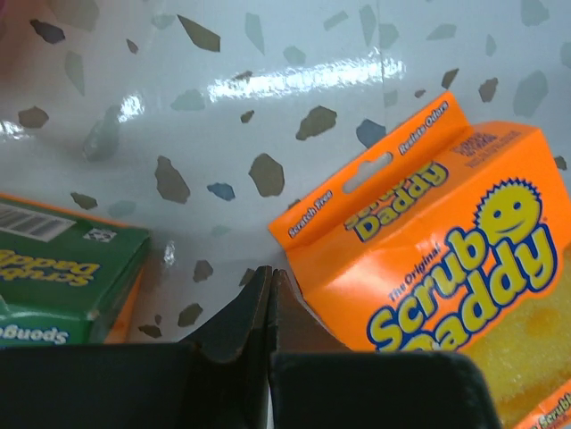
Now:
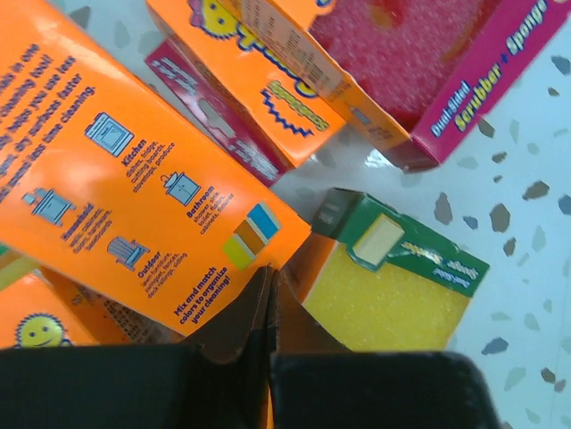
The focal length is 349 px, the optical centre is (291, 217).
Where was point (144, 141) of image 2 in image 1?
out of view
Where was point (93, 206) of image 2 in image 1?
out of view
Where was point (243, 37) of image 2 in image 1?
out of view
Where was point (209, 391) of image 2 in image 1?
on the gripper
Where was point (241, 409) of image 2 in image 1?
on the gripper
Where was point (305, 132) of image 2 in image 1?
out of view
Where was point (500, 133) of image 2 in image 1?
[229, 42]
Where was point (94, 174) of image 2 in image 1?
out of view
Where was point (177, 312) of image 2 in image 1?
out of view
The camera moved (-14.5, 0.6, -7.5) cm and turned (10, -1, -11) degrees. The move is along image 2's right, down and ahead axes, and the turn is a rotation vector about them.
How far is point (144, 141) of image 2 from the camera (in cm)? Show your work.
Same point in image 1: out of view, so can't triangulate
Estimated depth ≈ 11.4 cm
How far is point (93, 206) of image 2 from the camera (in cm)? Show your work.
Same point in image 1: out of view, so can't triangulate
Estimated depth ≈ 11.4 cm
